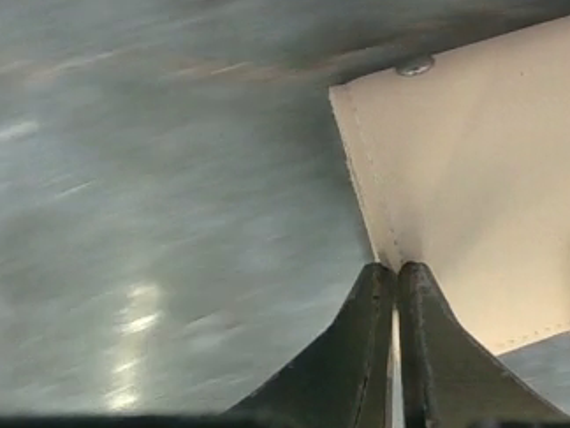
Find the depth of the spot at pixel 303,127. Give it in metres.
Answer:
Roughly 0.143 m.
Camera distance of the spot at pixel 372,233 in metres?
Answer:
Somewhere near 0.142 m.
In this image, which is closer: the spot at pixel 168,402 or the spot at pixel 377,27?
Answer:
The spot at pixel 377,27 is closer to the camera.
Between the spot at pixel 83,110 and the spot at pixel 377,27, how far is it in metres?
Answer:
I get 0.052 m.
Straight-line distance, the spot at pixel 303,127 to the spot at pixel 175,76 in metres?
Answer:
They're about 0.025 m apart.
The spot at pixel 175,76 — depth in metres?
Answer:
Roughly 0.133 m.
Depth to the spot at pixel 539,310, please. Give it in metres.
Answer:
About 0.156 m from the camera.
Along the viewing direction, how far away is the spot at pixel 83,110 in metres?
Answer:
The spot at pixel 83,110 sits about 0.134 m away.
